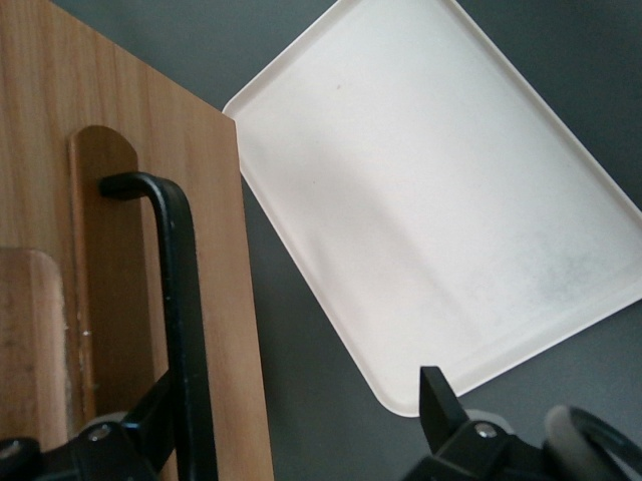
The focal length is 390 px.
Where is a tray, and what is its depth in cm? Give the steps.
Pixel: (457, 235)
Edge pixels: (297, 264), (551, 112)
Size in pixels = √((551 - 297)² + (264 - 112)²) = 296 px
Physical size ≈ 27.3 cm
Distance = focal length · physical size / size in pixels = 390 · 27.3 / 296 = 36.0 cm
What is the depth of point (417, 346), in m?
0.366
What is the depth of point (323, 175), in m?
0.405
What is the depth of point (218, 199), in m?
0.227
